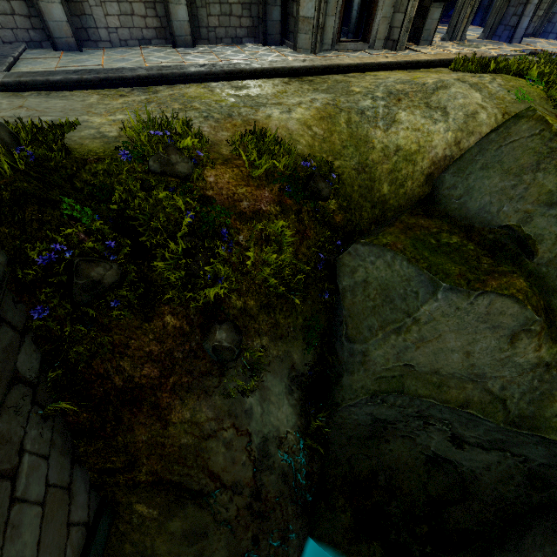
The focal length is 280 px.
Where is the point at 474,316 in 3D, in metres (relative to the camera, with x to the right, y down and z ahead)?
(3.15, 0.61, 4.46)

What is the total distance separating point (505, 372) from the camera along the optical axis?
467 cm

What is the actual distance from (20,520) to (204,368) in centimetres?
247

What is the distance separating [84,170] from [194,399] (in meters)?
3.93

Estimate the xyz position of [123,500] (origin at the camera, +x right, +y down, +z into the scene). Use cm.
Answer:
(-229, 328, 411)

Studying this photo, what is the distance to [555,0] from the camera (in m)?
12.9

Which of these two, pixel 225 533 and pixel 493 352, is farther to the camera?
pixel 225 533

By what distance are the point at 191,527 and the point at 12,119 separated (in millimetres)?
7999

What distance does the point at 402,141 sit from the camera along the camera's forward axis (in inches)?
257

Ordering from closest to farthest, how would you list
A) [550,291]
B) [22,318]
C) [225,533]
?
[22,318]
[550,291]
[225,533]

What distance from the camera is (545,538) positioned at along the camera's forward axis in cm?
523

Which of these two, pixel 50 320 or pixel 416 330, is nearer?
pixel 50 320

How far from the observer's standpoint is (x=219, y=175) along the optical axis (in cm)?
496

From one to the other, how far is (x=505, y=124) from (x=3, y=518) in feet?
28.8

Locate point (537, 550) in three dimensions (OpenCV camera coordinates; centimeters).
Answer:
(484, 508, 520)

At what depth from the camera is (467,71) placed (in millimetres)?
8570

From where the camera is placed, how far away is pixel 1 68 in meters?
6.61

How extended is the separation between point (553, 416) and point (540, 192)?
366 centimetres

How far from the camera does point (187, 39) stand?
9289mm

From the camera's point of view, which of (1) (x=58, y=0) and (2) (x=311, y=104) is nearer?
(2) (x=311, y=104)

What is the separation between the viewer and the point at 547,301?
4.54 metres

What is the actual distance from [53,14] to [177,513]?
12.8 metres

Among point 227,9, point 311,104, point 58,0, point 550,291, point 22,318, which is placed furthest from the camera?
point 227,9
